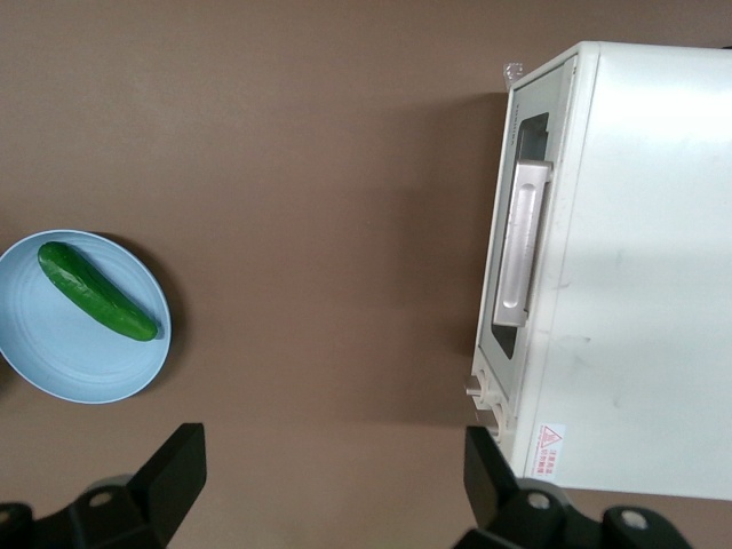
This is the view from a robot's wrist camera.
[request] The distance from the gripper fingertips to the silver bar handle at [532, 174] is what? No need to be exact.
[reply] My estimate: 26 centimetres.
